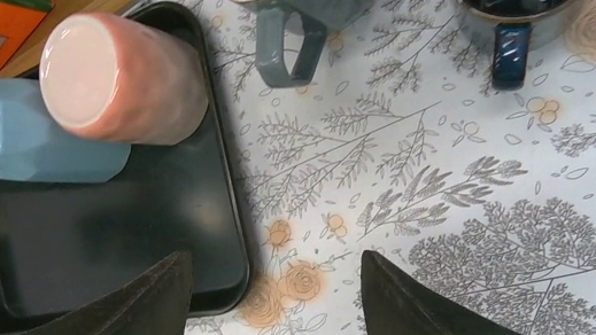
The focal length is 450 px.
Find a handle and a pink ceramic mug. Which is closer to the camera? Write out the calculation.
Handle: pixel (512, 36), depth: about 19.7 cm
Pink ceramic mug: pixel (120, 80), depth: about 27.7 cm
Compare the depths: 19.7 < 27.7
Closer: handle
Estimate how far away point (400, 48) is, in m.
0.289
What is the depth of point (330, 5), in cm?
24.2
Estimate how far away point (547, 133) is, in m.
0.257
